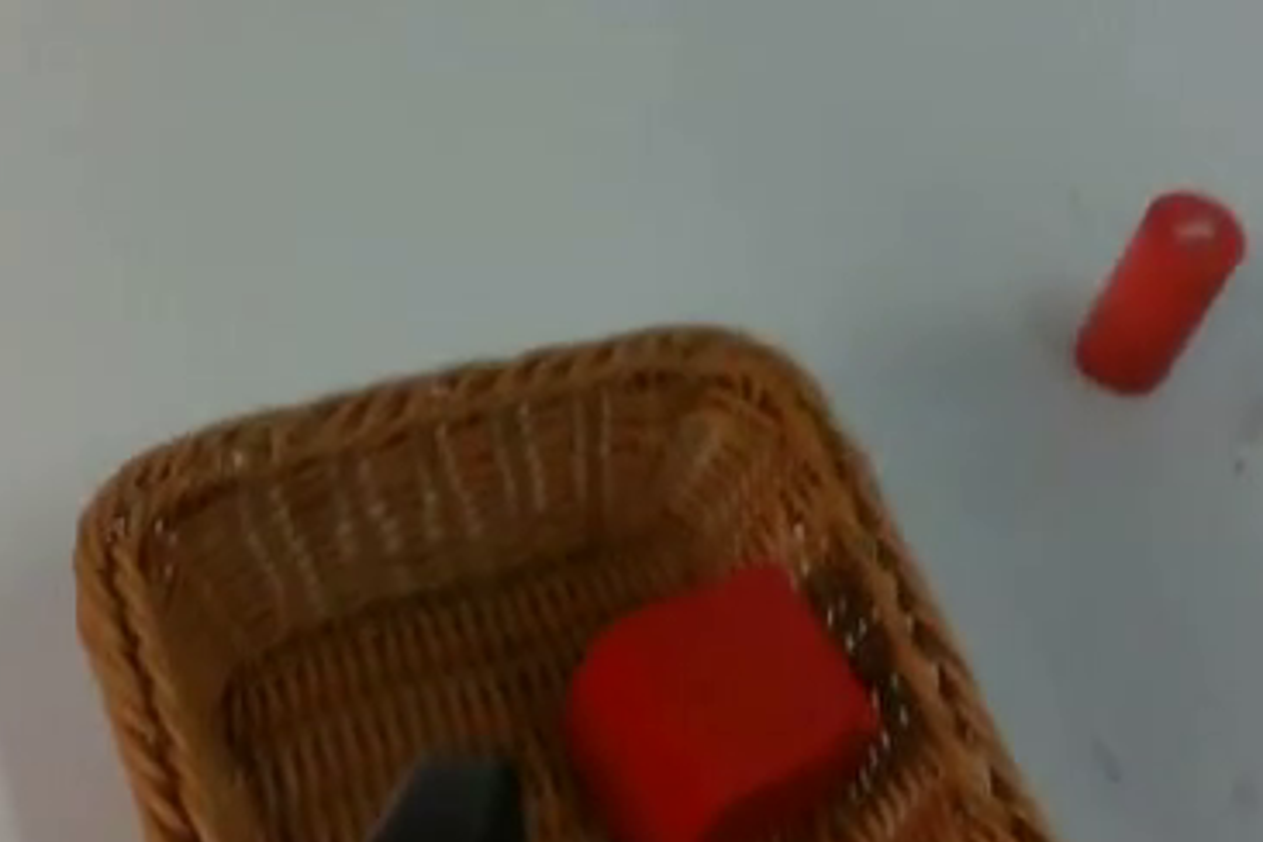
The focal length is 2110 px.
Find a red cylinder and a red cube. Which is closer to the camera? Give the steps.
Red cylinder: pixel (1168, 281), depth ~ 60.0 cm
Red cube: pixel (722, 716), depth ~ 47.2 cm
Depths: 47.2 < 60.0
Closer: red cube
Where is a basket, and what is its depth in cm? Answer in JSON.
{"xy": [339, 591], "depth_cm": 53.2}
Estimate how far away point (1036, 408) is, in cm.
62.9
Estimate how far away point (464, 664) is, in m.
0.533
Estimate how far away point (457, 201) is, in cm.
64.9
